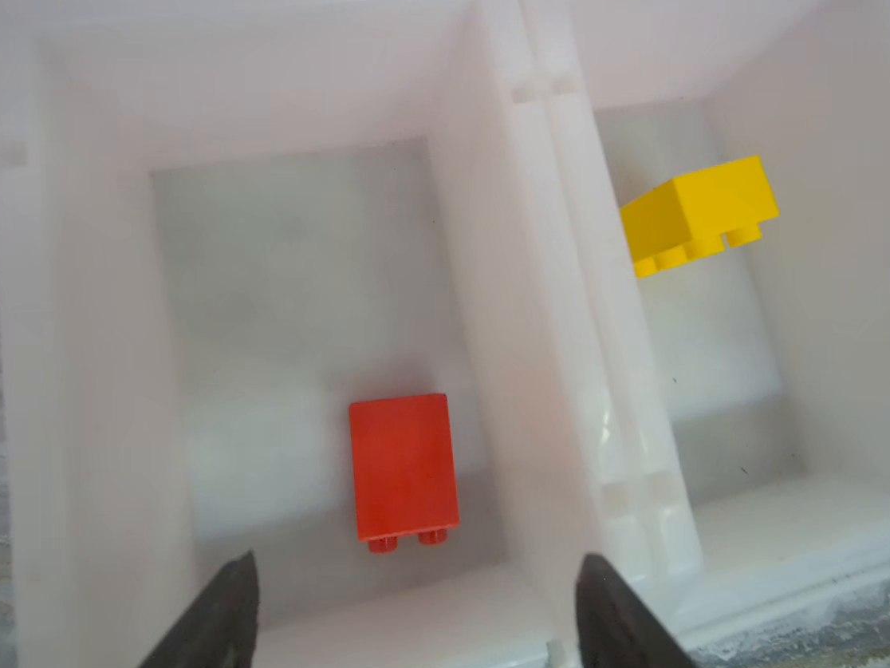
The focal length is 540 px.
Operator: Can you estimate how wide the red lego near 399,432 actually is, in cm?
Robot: 3.1 cm
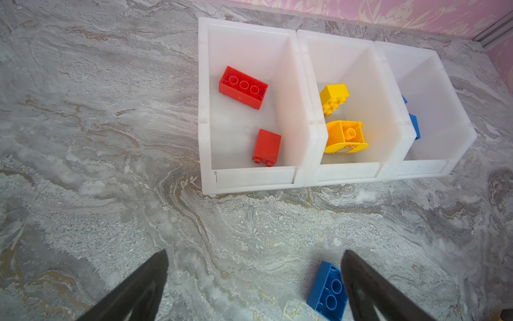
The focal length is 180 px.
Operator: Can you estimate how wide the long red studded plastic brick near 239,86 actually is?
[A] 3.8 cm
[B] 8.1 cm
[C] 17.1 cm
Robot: A
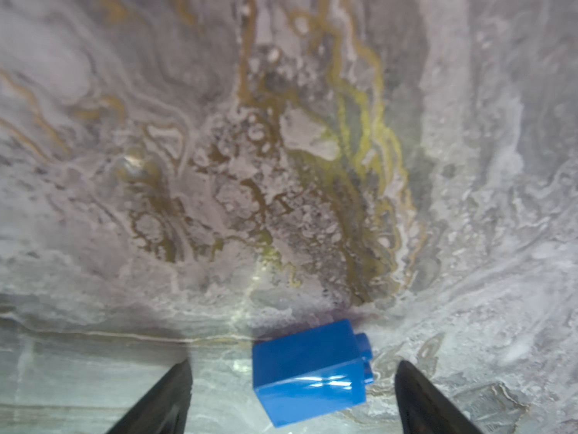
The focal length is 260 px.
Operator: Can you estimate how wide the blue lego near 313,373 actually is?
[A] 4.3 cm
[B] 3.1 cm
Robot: A
